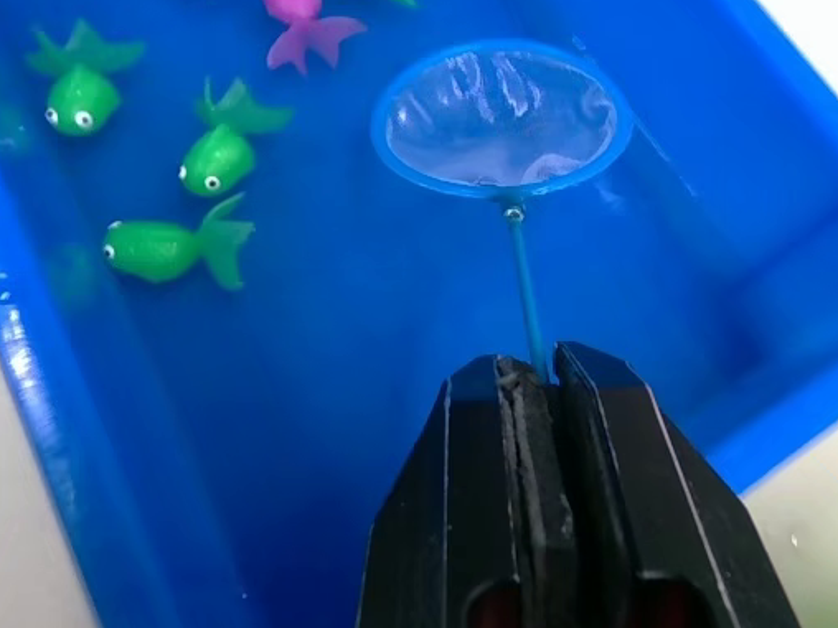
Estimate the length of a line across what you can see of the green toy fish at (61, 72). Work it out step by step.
Physical size ≈ 3.2 cm
Edges: (26, 58), (120, 96)
Apparent size = sqrt((120 - 26)^2 + (96 - 58)^2) = 101 px
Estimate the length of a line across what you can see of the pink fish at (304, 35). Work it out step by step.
Physical size ≈ 3.4 cm
Edges: (263, 0), (337, 63)
Apparent size = sqrt((337 - 263)^2 + (63 - 0)^2) = 97 px
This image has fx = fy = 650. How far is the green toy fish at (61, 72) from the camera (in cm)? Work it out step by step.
Depth = focal length * physical size / apparent size = 650 * 3.2 / 101 = 20.6 cm
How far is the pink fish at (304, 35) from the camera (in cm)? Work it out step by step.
Depth = focal length * physical size / apparent size = 650 * 3.4 / 97 = 22.8 cm
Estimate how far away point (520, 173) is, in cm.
18.2
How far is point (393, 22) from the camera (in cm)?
23.4
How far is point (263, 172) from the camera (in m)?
0.20
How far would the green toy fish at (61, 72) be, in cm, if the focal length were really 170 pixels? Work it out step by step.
Depth = focal length * physical size / apparent size = 170 * 3.2 / 101 = 5.4 cm
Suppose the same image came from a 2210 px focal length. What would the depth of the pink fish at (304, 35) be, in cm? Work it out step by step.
Depth = focal length * physical size / apparent size = 2210 * 3.4 / 97 = 77.5 cm
